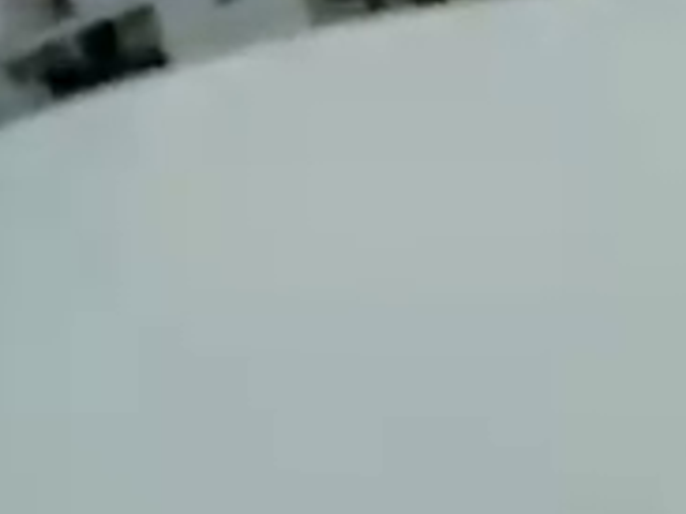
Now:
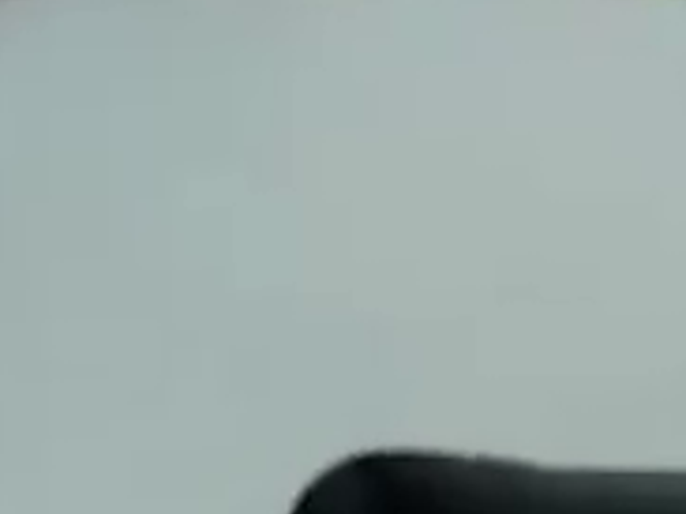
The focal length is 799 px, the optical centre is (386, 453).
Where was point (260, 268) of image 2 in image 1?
[185, 511]
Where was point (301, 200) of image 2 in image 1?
[197, 405]
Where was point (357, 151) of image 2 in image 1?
[233, 320]
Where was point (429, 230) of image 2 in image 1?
[340, 404]
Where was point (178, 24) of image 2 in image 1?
[3, 202]
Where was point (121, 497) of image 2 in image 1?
out of view
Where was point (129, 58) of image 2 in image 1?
out of view
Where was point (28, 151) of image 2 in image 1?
out of view
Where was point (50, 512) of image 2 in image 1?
out of view
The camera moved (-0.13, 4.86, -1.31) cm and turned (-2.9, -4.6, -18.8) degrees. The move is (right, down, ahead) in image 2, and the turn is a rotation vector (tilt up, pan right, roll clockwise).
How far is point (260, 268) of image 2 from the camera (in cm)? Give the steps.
Match in image 1: (185, 511)
Lens distortion: small
Without the rotation = (185, 511) rotated by (2.9, 4.6, 18.8) degrees = (250, 414)
Disparity in y = 414 - 268 = 146 px
Pixels from centre = 414 - 453 = -39 px
Depth = (focal length * move down - pixels from centre * move ahead) / disparity = (799 * 4.86 - (-39) * (-1.31)) / 146 = (3883.14 - 51.09) / 146 = 3832.05 / 146 = 26.2 cm
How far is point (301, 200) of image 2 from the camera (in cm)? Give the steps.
Match in image 1: (197, 405)
Lens distortion: too large to triangulate
Depth ≈ 29.4 cm
